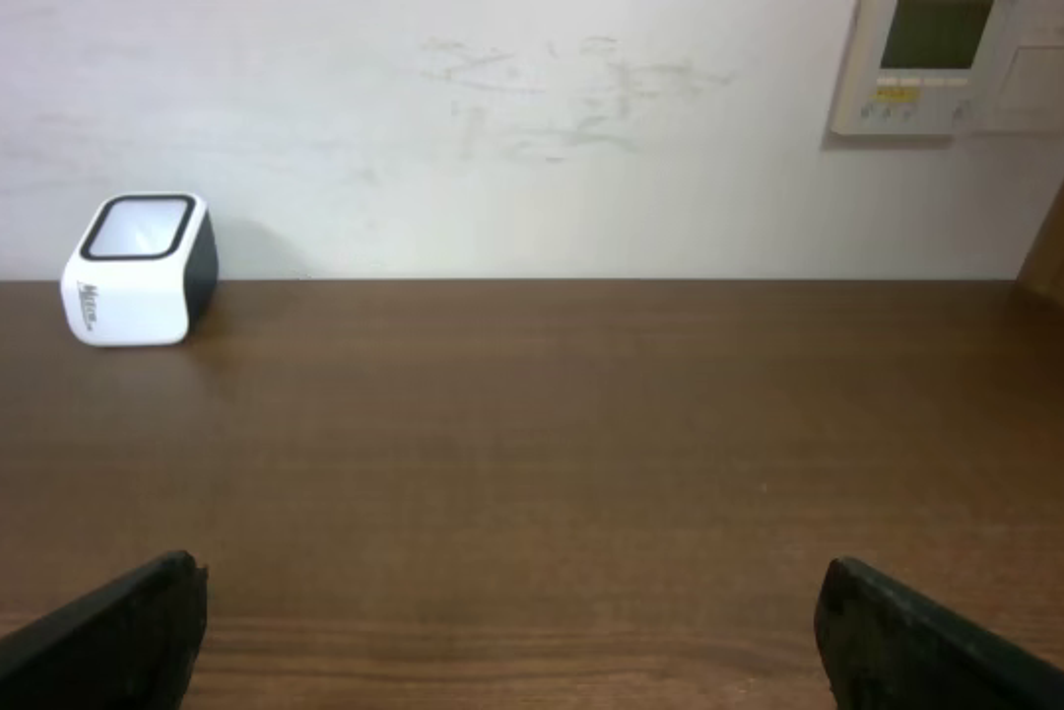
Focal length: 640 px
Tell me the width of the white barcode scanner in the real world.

about 116 millimeters

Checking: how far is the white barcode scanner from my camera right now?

about 481 millimeters

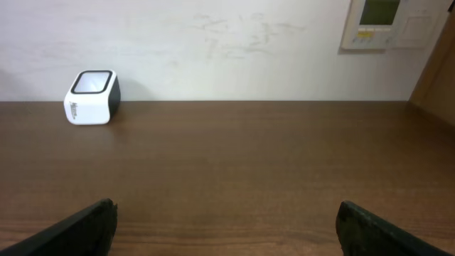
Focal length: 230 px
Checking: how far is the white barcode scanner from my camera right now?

about 482 millimeters

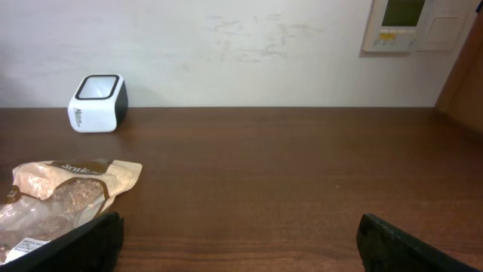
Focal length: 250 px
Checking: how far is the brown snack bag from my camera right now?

about 299 millimeters

